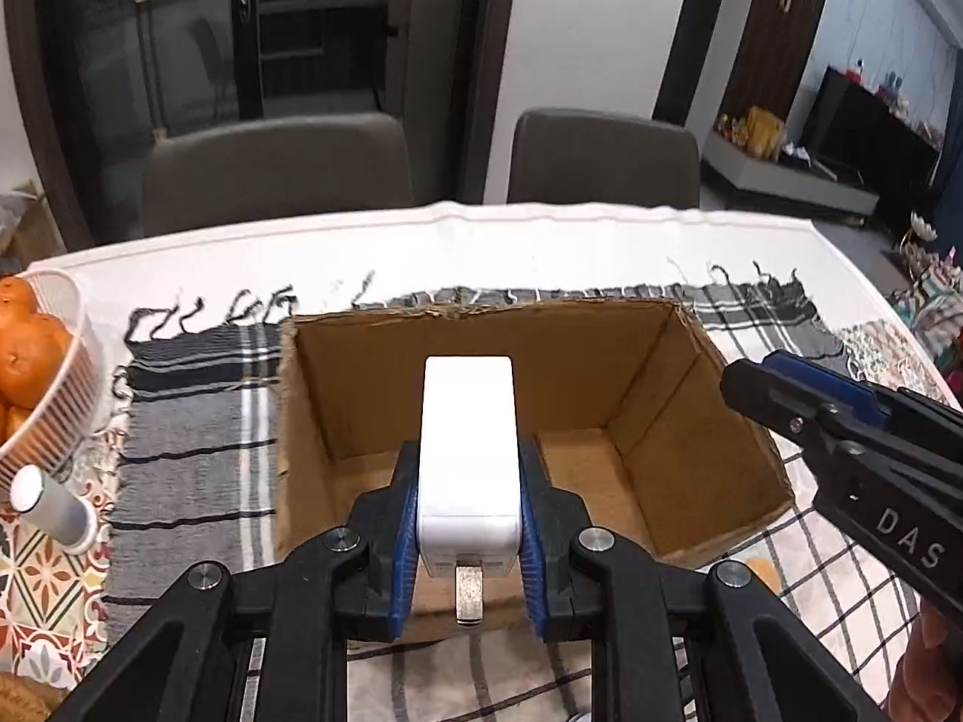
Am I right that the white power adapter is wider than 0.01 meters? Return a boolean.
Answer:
true
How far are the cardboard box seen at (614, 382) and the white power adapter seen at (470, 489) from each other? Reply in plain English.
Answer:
I get 0.241 meters.
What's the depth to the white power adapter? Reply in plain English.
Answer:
It's roughly 0.093 meters from the lens.
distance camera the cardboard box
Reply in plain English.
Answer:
It's 0.311 meters away.
